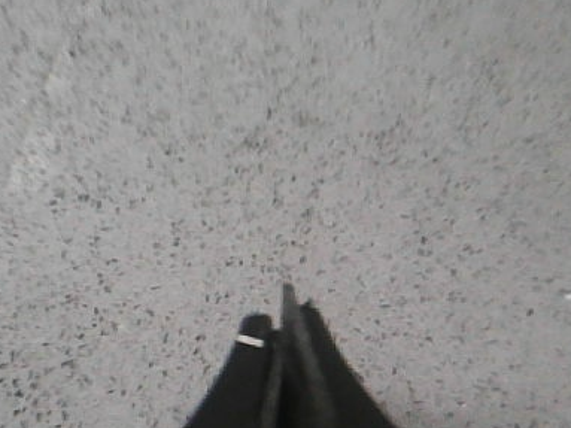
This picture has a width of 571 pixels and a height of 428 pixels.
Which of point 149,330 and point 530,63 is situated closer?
point 149,330

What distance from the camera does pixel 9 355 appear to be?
0.23 metres

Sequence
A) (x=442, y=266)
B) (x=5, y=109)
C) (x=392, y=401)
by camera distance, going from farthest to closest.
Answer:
(x=5, y=109) > (x=442, y=266) > (x=392, y=401)

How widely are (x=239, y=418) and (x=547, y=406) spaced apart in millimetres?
175

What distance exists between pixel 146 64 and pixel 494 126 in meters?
0.14

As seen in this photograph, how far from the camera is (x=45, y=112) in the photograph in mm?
276

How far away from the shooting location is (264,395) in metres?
0.09

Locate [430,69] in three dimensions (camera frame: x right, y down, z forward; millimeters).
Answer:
(58, -58, 292)

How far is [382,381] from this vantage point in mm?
234

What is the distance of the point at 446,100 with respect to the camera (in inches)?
11.23

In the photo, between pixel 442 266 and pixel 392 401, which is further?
pixel 442 266

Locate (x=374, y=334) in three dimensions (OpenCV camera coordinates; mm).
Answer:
(29, 39, 241)

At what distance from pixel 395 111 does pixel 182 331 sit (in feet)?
0.38

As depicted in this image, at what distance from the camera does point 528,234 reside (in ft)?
0.85

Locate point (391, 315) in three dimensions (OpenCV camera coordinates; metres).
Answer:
(0.035, 0.033, 0.244)

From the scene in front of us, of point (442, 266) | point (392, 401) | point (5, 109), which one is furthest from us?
point (5, 109)

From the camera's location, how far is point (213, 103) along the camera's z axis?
0.920ft

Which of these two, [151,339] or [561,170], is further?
[561,170]

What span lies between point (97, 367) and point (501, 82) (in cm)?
18.4

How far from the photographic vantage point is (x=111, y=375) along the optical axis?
0.23 meters

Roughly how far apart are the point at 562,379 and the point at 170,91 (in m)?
0.17

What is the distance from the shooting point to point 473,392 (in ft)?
0.77

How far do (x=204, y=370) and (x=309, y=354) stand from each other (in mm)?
142
